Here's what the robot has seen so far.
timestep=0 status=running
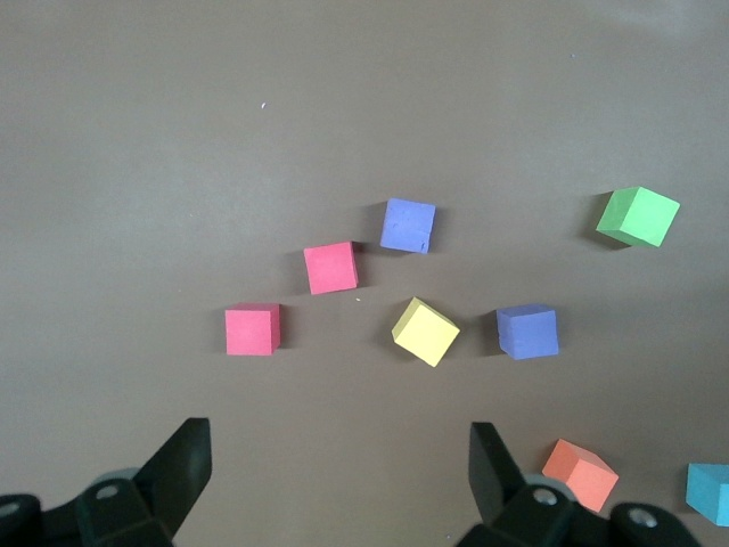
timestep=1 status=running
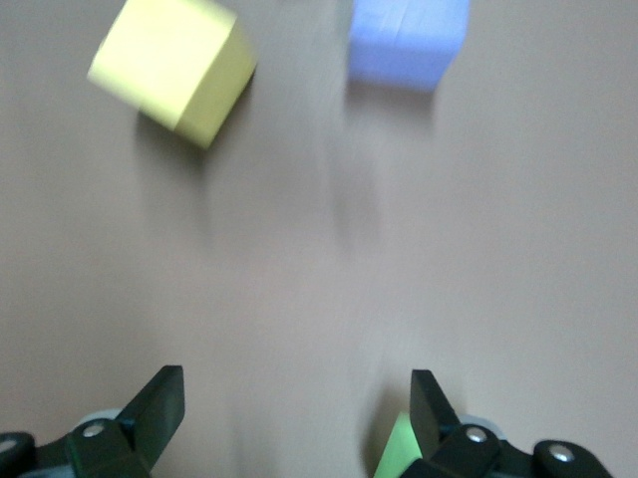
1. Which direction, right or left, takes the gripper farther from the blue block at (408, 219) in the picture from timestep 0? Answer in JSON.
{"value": "left"}
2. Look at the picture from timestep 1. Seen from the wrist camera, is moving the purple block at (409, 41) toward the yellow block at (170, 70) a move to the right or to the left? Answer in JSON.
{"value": "left"}
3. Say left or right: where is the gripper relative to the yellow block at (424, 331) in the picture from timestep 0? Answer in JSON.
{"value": "left"}
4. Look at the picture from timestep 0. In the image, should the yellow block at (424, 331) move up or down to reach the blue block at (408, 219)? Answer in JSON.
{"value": "up"}
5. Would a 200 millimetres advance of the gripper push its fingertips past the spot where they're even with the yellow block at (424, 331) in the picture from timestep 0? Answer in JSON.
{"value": false}
